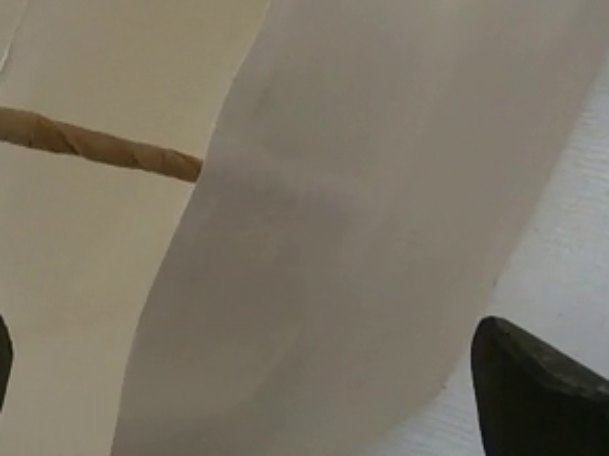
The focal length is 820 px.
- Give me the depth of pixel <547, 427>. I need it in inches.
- About 4in
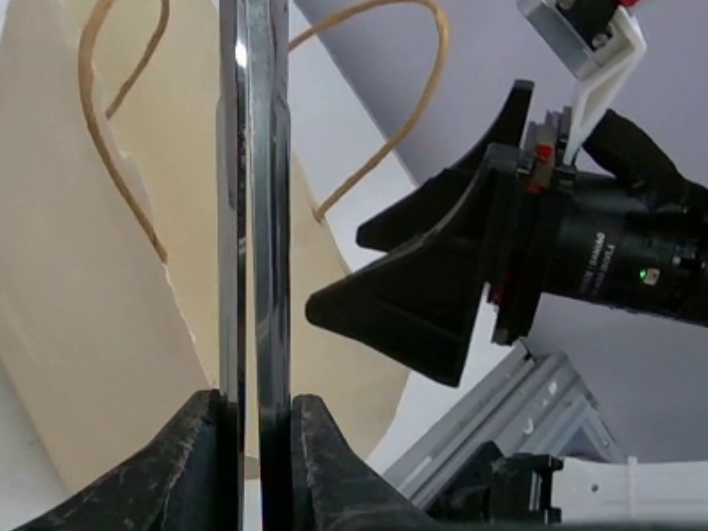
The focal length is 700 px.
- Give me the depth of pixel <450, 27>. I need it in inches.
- About 33in
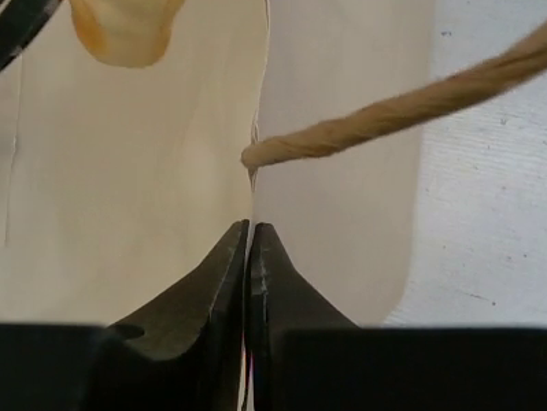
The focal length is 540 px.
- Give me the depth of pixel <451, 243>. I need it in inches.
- About 16in
